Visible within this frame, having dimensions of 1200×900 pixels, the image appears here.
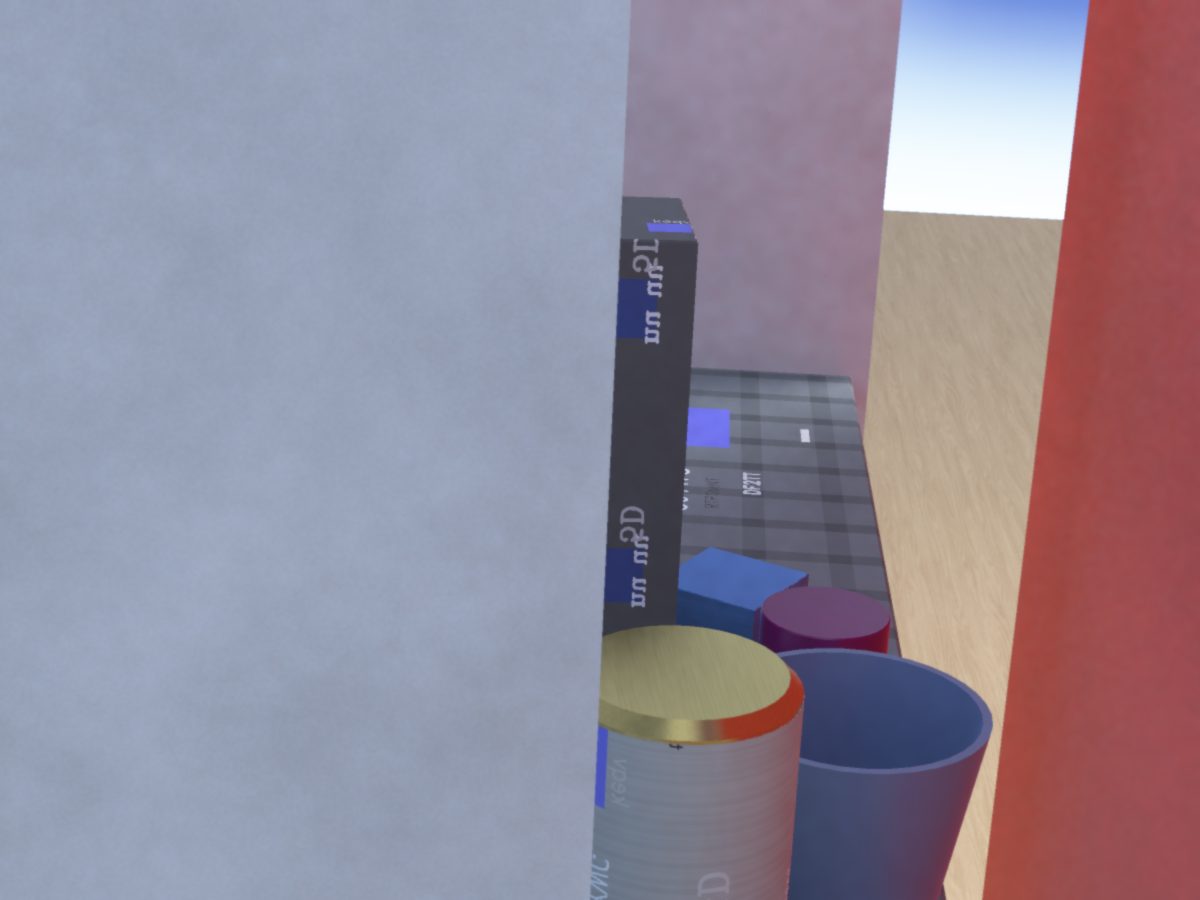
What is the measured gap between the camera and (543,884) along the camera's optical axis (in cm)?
46.6

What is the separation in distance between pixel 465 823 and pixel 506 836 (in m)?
0.010

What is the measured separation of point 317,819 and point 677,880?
12.3 centimetres

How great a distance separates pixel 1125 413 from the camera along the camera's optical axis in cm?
99.8

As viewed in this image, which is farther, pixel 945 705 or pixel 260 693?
pixel 945 705

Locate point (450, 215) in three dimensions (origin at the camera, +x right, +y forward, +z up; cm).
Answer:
(-3.0, 41.0, 4.7)

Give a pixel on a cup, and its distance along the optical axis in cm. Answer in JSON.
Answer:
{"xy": [881, 809], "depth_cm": 60.8}

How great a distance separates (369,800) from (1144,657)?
0.560 metres

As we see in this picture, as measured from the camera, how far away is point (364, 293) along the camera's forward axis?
41.2 cm

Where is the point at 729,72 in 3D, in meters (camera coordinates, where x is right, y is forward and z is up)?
(0.073, 1.166, 0.214)

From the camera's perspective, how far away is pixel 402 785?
17.76 inches

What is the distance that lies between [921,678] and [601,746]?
173 millimetres

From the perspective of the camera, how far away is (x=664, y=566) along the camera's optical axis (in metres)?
0.724

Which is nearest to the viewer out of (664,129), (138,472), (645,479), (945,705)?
(138,472)

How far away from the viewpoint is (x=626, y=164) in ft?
3.893

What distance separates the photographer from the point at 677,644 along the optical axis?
56.9cm

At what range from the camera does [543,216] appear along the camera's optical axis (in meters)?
0.413
